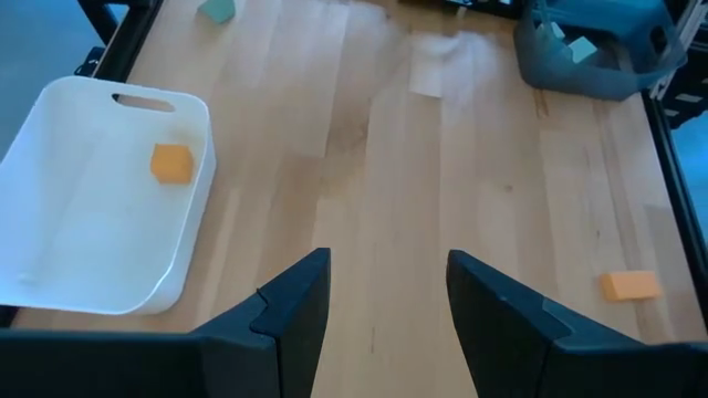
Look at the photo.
The distance separating the dark bin at pixel column 597, row 50 and the white bin at pixel column 94, row 199 is roughly 73cm.
From one end to the other, the orange bar is roughly 7cm.
The estimated depth of the dark bin at pixel column 597, row 50 from the camera is 57cm.
The orange bar is roughly 3cm across.
